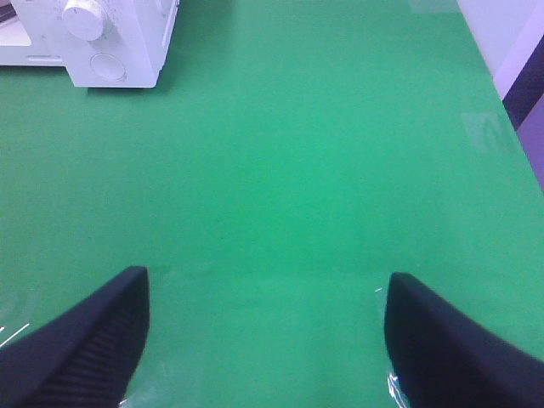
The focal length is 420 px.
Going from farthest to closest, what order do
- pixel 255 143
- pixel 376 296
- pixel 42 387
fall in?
pixel 255 143, pixel 376 296, pixel 42 387

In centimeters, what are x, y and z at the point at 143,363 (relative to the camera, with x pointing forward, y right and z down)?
(33.3, -10.0, 13.7)

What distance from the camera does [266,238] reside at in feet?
1.296

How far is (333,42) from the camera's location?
563 mm

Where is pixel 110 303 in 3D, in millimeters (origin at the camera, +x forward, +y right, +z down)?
(99, -37, 27)

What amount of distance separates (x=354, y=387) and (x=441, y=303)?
0.257 metres

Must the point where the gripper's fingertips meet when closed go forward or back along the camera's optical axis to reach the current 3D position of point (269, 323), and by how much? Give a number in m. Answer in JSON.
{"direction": "forward", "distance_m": 0.231}

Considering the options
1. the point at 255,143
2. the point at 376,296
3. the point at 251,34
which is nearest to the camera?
the point at 376,296

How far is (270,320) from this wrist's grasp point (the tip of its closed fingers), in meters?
0.245

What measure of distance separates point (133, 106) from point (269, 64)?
173 millimetres

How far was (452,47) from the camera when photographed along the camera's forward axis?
563 mm

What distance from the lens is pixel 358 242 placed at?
1.297 feet

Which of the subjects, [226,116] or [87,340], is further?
[226,116]

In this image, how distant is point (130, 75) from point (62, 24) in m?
0.079

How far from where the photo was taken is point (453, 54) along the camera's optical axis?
0.554 m

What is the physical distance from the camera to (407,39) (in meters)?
0.570

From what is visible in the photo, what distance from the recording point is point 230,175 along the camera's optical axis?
43.5 cm

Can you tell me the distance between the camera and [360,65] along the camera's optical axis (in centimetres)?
53.8

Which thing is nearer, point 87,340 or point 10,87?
point 87,340

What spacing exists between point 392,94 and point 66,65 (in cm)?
36.5

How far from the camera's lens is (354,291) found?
369 millimetres

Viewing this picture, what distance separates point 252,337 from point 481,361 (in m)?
0.281

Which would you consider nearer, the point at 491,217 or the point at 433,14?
the point at 491,217

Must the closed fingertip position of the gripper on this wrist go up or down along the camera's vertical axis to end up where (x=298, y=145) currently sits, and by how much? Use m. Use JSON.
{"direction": "up", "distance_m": 0.077}

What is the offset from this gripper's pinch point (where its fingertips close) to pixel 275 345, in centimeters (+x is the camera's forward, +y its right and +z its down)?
(22.1, 0.3, 9.5)

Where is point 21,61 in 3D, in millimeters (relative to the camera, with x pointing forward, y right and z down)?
(495, -289, -145)

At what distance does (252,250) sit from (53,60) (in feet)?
1.062
